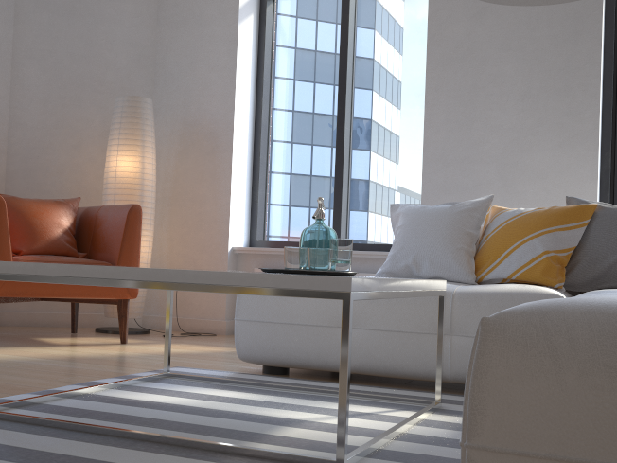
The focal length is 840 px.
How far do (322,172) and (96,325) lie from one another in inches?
75.2

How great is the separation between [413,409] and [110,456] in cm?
122

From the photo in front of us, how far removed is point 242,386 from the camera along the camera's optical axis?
313 cm

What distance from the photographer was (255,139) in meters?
6.03

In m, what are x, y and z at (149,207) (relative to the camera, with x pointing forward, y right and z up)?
(5.40, -1.04, 0.15)

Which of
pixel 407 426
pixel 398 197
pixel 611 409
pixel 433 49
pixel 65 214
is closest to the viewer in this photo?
pixel 611 409

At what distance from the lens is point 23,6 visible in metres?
5.58

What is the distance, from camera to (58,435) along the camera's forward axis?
208cm

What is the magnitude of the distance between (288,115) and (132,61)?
1181 millimetres

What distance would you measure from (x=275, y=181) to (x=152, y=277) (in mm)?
4027

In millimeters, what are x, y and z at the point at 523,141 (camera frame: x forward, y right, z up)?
(5049, 1258, 527)

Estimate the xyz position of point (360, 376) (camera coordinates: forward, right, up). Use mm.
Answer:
(3750, 227, -643)

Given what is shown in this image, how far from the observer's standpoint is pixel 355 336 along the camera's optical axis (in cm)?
342

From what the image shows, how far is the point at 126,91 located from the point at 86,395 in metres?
3.54

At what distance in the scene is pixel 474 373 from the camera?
1.13m

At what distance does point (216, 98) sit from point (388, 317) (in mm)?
2873

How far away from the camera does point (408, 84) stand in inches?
228

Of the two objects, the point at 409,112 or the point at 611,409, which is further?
the point at 409,112

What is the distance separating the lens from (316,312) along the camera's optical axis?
3478 millimetres

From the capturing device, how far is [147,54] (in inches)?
234

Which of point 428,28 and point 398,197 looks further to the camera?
point 398,197

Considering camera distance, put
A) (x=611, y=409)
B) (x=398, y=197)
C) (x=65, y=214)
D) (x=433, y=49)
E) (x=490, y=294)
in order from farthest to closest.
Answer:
(x=398, y=197) → (x=433, y=49) → (x=65, y=214) → (x=490, y=294) → (x=611, y=409)

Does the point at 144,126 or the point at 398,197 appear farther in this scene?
the point at 398,197
